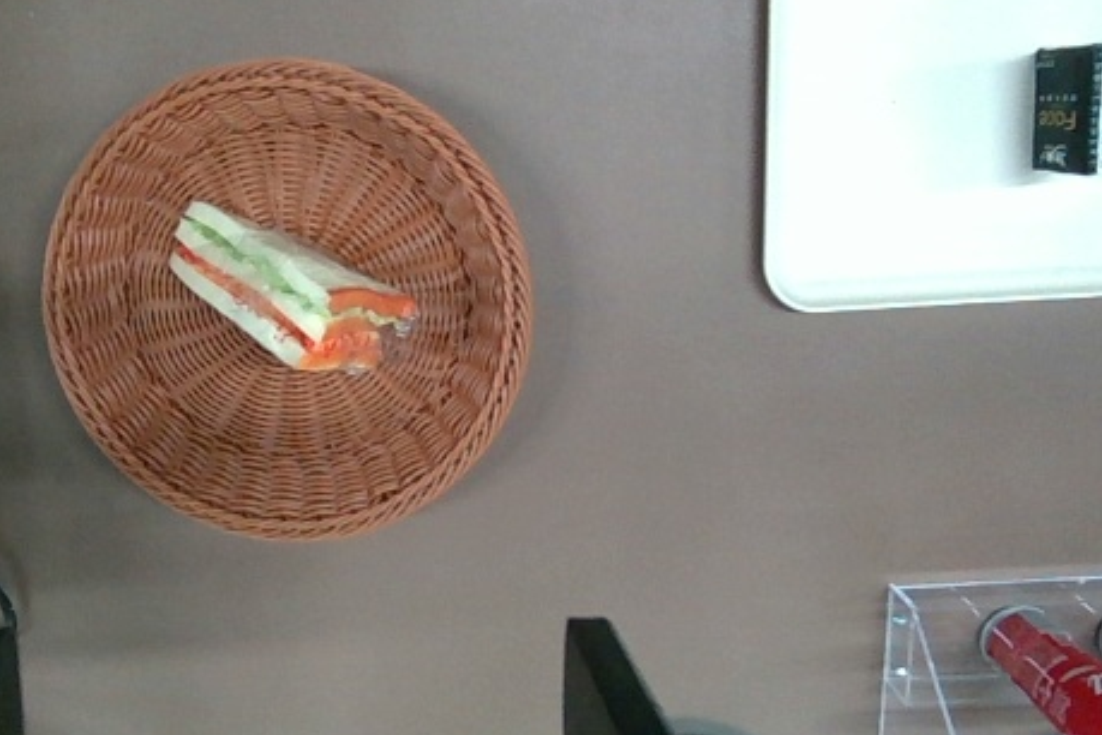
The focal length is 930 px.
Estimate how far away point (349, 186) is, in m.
0.582
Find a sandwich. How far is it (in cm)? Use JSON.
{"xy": [315, 313], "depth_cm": 48.2}
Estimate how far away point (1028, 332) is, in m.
0.606
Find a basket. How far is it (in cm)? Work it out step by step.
Location: (322, 154)
Edge pixels: (44, 300), (529, 300)
Size in the image = 529 − 44 = 485 px
Real size ≈ 29.3 cm
Depth = focal length × real size ÷ size in the image = 930 × 29.3 ÷ 485 = 56.2 cm
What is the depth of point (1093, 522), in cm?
63.5
